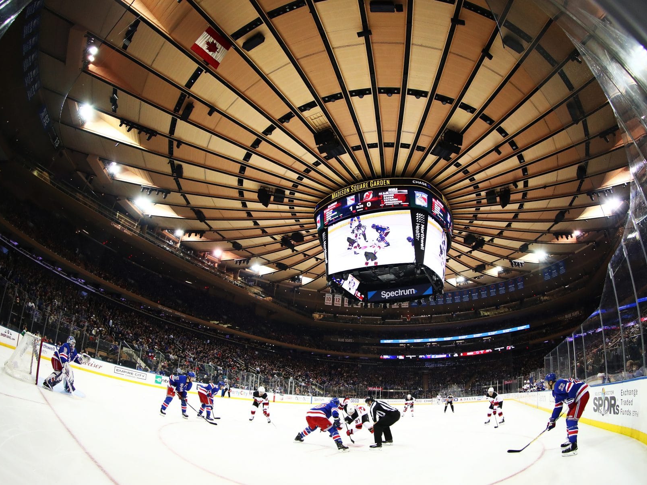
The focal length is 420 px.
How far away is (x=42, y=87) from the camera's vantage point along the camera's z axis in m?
4.33

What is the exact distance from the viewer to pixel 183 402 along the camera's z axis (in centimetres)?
1296

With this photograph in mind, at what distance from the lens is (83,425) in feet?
25.8

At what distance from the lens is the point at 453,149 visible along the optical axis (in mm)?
14792

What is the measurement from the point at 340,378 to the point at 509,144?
3823 cm

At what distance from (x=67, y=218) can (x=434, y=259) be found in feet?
75.8

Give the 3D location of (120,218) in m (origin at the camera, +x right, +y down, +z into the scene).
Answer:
(-12.94, -1.55, 27.10)

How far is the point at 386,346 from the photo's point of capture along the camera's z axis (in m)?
51.0

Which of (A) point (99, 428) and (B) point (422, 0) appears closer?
(A) point (99, 428)

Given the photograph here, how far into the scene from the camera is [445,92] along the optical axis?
41.8ft

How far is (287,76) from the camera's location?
40.7 feet

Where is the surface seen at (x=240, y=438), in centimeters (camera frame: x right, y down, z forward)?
(-204, 484, 1034)

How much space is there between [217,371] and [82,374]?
29.2 feet

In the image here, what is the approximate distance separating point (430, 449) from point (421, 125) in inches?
401

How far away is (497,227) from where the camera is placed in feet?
71.8

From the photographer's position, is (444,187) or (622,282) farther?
(444,187)

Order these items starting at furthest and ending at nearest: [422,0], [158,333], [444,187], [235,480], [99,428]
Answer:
[158,333]
[444,187]
[422,0]
[99,428]
[235,480]

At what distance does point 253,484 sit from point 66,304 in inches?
938

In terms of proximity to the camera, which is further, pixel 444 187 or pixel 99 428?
pixel 444 187

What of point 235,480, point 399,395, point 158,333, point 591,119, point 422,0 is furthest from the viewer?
point 399,395

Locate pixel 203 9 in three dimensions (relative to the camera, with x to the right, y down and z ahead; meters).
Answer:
(-2.96, -5.77, 10.42)

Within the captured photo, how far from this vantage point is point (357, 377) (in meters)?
48.4

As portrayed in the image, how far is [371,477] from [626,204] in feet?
65.1
